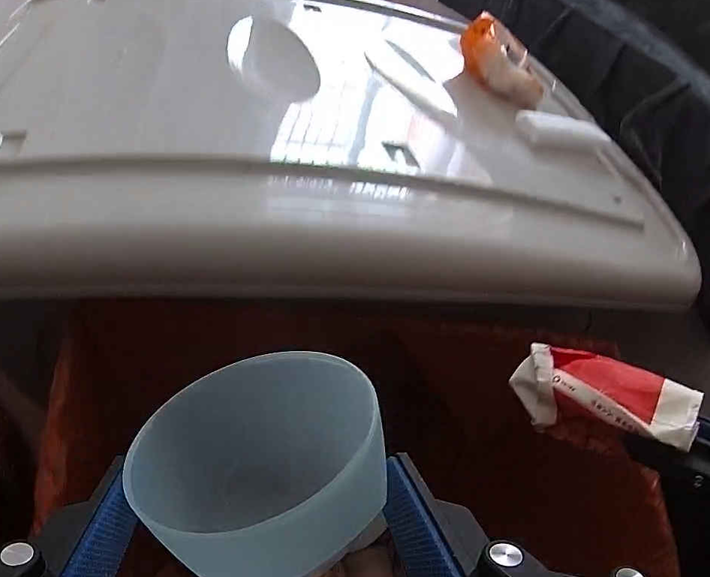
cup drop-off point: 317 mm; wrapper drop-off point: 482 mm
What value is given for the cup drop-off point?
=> The cup drop-off point is given as 317 mm.
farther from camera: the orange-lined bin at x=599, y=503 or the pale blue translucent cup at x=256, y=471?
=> The orange-lined bin.
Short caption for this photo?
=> Gripper holding a cup over a bin
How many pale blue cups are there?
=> Just one
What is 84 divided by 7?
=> 84 divided by 7 is 12.
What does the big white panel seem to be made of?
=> It seems to be made of glossy plastic.
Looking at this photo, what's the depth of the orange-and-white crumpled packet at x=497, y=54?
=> Roughly 0.375m.
